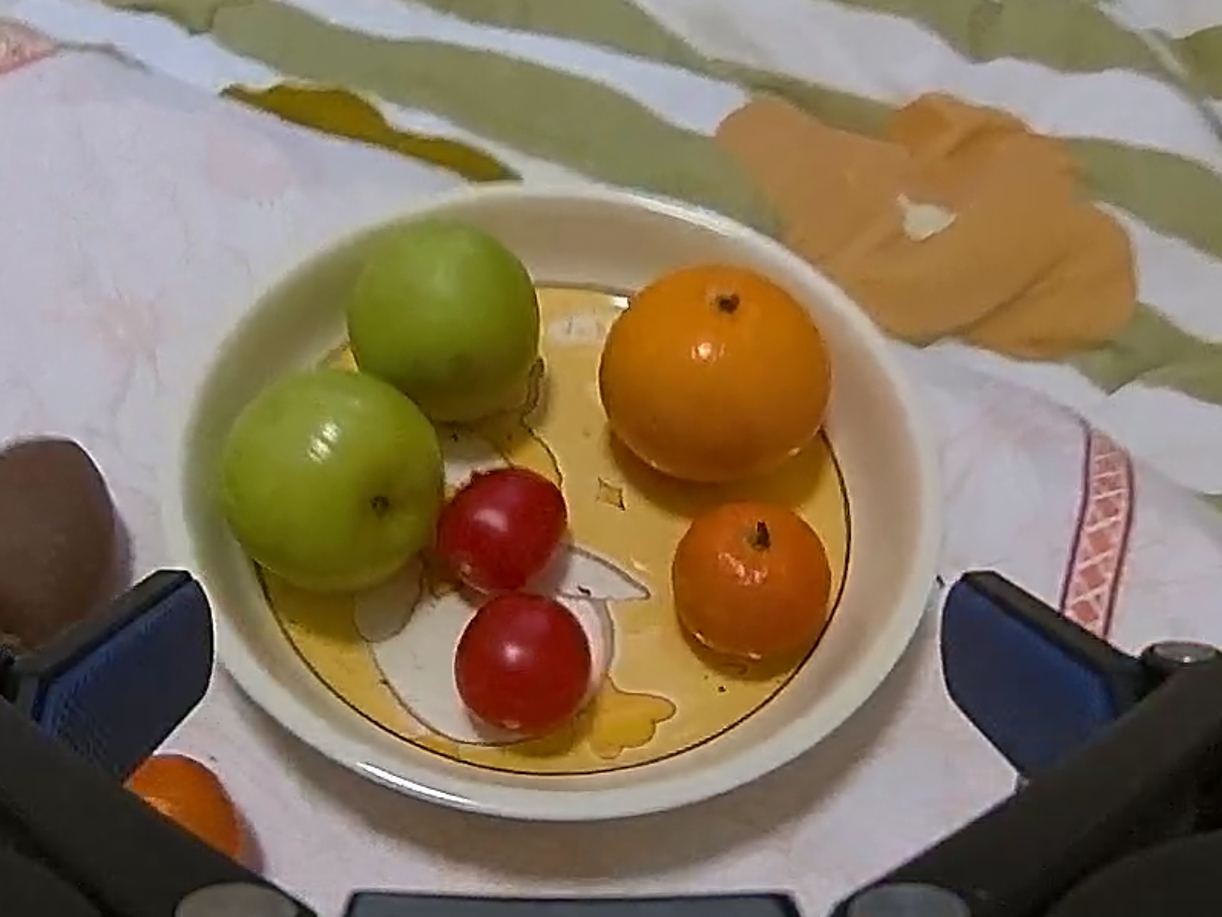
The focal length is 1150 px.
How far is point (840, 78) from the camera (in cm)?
76.8
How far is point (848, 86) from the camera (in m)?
0.765
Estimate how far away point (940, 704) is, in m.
0.275
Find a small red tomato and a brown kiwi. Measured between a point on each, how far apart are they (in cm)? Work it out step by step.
Small red tomato: pixel (520, 652), depth ≈ 24.8 cm
Brown kiwi: pixel (26, 542), depth ≈ 25.6 cm
Offset in the image plane ≈ 12.4 cm
Depth offset = 25.6 - 24.8 = 0.8 cm
Total distance = √(offset in the image plane² + depth offset²) = √(12.4² + 0.8²) = 12.4 cm
